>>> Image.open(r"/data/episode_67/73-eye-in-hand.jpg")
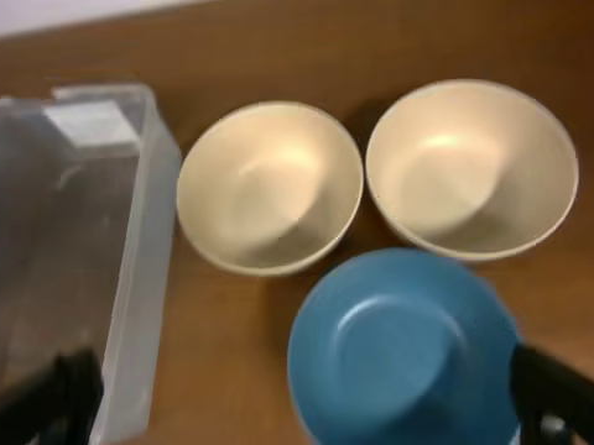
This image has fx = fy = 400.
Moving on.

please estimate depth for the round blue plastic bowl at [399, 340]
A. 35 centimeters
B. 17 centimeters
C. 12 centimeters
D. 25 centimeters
A
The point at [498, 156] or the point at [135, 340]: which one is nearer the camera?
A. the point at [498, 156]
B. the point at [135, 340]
B
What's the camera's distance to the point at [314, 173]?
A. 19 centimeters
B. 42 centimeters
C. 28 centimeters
B
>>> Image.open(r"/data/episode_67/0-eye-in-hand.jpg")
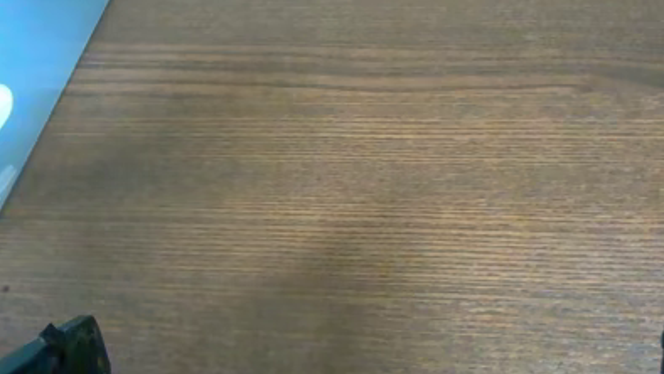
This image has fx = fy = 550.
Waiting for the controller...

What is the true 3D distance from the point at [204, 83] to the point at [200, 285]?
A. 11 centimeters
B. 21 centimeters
A
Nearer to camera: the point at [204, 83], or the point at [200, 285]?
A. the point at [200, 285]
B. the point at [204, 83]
A
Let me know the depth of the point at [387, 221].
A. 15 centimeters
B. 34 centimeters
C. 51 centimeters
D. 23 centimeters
D
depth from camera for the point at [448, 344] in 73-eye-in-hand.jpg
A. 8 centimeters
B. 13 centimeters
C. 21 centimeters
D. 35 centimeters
D
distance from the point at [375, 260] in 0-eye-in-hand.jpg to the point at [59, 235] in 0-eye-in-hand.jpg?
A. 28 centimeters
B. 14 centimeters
B
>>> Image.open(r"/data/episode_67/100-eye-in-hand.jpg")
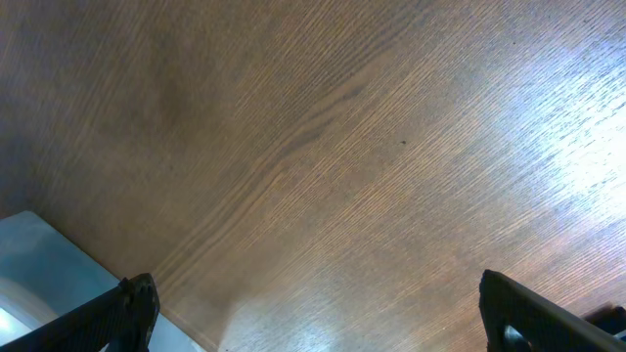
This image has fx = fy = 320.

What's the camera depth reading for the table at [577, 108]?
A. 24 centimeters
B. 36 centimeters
A
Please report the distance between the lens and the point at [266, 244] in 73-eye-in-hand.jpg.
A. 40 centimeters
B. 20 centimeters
A
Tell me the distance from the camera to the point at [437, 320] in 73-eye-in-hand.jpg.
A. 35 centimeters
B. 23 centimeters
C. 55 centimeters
A
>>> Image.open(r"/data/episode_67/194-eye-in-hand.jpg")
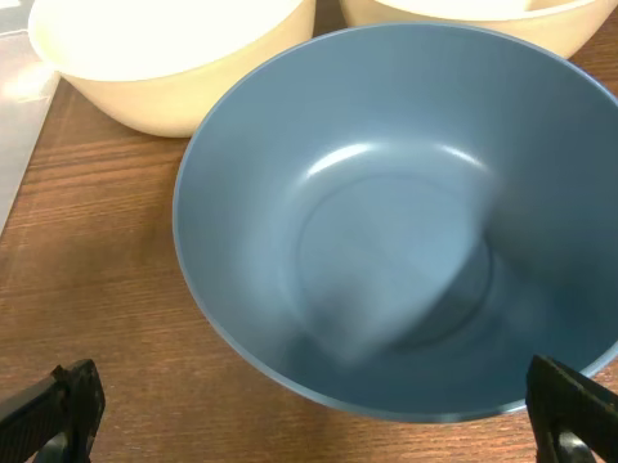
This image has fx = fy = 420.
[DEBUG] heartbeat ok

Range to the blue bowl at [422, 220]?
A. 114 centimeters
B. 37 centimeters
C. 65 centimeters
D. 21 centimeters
D
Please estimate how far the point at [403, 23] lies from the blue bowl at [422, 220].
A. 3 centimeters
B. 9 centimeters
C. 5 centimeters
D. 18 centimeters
B
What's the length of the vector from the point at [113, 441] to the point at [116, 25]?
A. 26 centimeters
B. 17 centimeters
A
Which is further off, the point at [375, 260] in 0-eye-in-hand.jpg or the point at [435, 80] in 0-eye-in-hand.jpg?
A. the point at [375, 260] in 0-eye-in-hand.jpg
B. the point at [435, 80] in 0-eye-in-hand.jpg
B
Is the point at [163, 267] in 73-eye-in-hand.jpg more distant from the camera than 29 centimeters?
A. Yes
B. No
A
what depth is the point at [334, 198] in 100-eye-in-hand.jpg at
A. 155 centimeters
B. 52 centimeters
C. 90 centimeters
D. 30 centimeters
D
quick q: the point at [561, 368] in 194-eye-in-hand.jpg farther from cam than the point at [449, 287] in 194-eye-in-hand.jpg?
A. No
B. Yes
A
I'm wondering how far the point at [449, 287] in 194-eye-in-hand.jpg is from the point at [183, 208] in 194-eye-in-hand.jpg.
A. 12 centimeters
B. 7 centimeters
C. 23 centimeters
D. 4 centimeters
A
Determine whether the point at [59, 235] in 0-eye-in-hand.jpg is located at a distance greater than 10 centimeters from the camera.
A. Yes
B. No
A
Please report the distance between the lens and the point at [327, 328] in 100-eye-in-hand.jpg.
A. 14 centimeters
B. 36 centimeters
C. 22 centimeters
B
